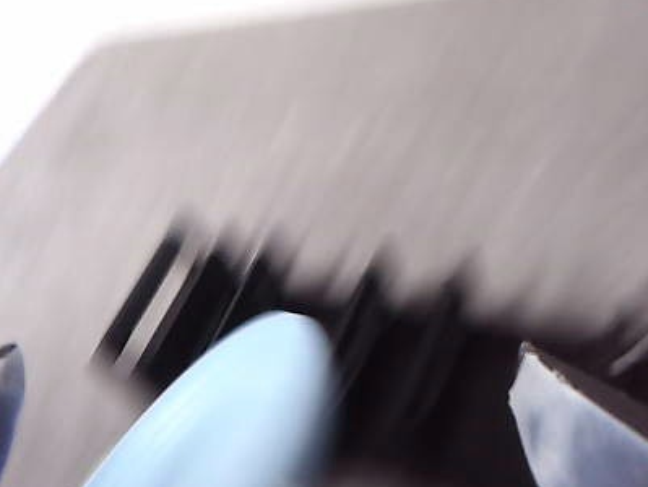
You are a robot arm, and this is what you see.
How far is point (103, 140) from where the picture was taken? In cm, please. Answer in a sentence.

The camera sees point (103, 140) at a depth of 82.5 cm.

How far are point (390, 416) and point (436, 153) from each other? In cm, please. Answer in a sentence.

Point (390, 416) and point (436, 153) are 23.9 cm apart.

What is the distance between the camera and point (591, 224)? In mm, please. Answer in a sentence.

From where the picture was taken, point (591, 224) is about 501 mm away.

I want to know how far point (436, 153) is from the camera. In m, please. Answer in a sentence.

From where the picture was taken, point (436, 153) is about 0.600 m away.

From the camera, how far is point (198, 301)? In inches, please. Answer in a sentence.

Relative to the camera, point (198, 301) sits at a depth of 18.9 in.

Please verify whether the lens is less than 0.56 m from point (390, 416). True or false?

true

